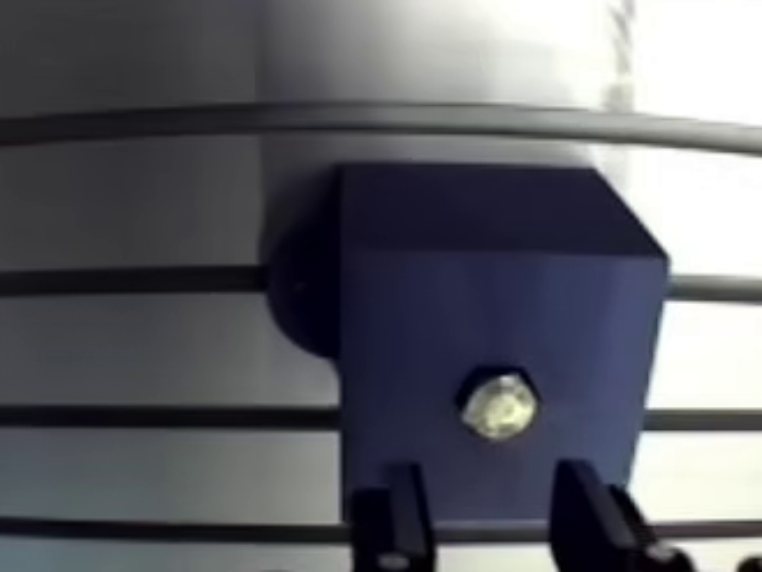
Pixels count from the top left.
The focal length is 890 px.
Query: Teleop here, how wide is the blue block @ <480, 255> so I can set the jaws?
Options: 14.6 centimetres | 7.4 centimetres | 28.8 centimetres | 3.7 centimetres
Result: 7.4 centimetres
Query: How far is the blue block @ <480, 255> from where the picture was taken?
Options: 18.9 centimetres | 12.8 centimetres | 28.0 centimetres | 8.6 centimetres
Result: 18.9 centimetres
